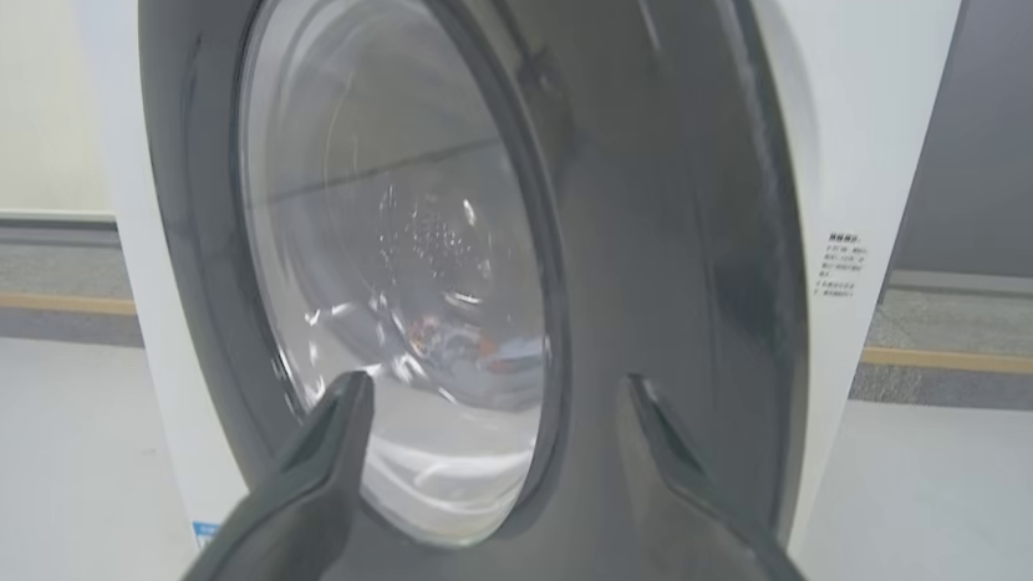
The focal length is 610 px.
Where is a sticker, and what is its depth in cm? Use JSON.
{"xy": [841, 268], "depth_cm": 44.1}
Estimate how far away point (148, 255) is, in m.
0.50
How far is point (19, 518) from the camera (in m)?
0.86
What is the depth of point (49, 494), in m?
0.91
